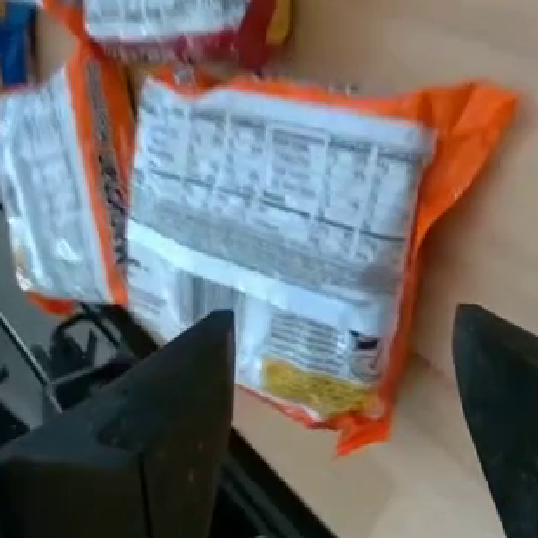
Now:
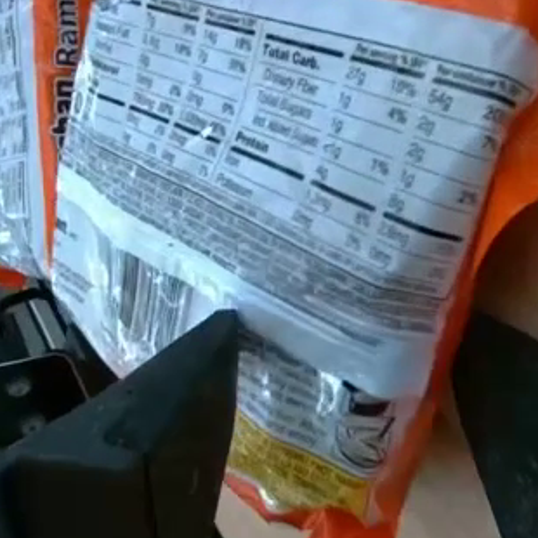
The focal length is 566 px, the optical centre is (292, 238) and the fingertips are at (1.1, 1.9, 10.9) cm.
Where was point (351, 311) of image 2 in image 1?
[350, 289]
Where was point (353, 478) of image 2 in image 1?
[364, 388]
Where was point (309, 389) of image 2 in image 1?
[330, 340]
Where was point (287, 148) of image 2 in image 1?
[296, 198]
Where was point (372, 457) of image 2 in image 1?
[372, 373]
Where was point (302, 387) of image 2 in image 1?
[325, 340]
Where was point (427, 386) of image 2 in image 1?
[398, 325]
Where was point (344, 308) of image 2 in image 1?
[346, 288]
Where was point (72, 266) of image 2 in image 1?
[146, 289]
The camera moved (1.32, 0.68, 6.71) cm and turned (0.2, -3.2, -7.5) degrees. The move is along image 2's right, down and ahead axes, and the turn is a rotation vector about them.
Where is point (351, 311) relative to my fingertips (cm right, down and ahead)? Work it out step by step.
Same point in image 1: (350, 289)
Lens distortion: small, but the parallax is too slight for a reliable depth
Depth ≈ 9.1 cm
Right of the camera = (x - centre x) · depth / focal length = (351 - 292) · 9.1 / 566 = 0.9 cm
Down from the camera = (y - centre y) · depth / focal length = (311 - 238) · 9.1 / 566 = 1.2 cm
Offset = (right, down, depth) - fingertips = (0.9, 1.2, 9.1) - (1.1, 1.9, 10.9) = (-0.2, -0.7, -1.8) cm
If I closed now, would that point be between the fingertips? maybe
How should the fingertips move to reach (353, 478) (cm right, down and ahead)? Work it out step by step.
Same point in image 1: (364, 388)
Lens distortion: small
Without the rotation = (364, 388) rotated by (-0.2, 3.2, 7.5) degrees = (376, 402)
Parallax in y = 402 - 478 = -76 px
Pixels from centre = 402 - 238 = 164 px
Depth = (focal length · move down - pixels from centre · move ahead) / parallax = (566 · 0.68 - 164 · 6.71) / (-76) = (384.88 - 1100.44) / (-76) = -715.56 / (-76) = 9.4 cm
Right of the camera = (x - centre x) · depth / focal length = (353 - 292) · 9.4 / 566 = 1.0 cm
Down from the camera = (y - centre y) · depth / focal length = (478 - 238) · 9.4 / 566 = 4.0 cm
Offset = (right, down, depth) - fingertips = (1.0, 4.0, 9.4) - (1.1, 1.9, 10.9) = (-0.1, 2.1, -1.5) cm
If I closed now, would that point be between the fingertips? maybe
